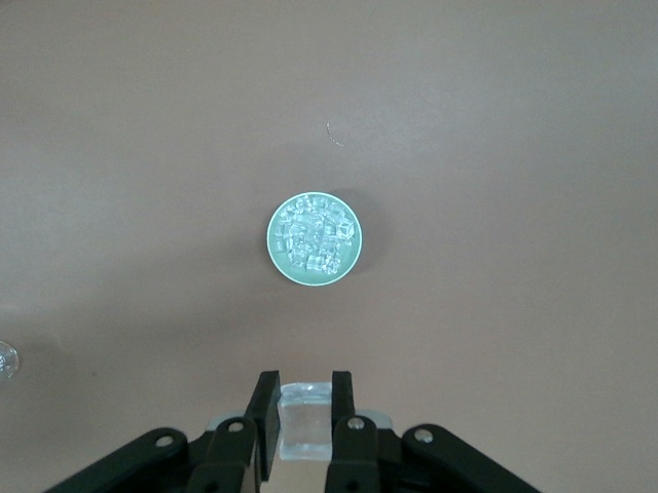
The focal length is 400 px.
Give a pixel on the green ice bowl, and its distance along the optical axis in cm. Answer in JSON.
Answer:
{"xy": [275, 237], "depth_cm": 57.3}

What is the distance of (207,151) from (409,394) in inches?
19.89

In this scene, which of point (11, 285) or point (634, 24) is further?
point (11, 285)

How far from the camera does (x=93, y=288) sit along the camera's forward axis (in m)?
0.630

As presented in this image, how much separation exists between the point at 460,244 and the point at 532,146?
17.9 cm

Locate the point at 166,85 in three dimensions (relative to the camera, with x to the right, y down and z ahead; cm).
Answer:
(-24.0, -23.7, 57.5)

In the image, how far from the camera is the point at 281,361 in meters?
0.650

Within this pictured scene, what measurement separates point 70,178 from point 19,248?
143 millimetres

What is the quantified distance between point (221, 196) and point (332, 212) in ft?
0.568

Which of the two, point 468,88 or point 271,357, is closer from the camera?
point 468,88

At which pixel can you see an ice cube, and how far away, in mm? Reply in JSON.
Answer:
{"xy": [304, 418], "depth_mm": 159}

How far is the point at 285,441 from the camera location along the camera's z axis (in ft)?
0.539

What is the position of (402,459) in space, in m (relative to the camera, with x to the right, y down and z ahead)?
(0.019, 0.057, 0.107)

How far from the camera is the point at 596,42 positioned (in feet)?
1.837

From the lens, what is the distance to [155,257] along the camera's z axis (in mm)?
621

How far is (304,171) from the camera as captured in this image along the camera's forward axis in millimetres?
596

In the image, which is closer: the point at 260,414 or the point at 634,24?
the point at 260,414

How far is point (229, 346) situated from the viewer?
646 mm

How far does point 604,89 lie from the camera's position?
22.49 inches
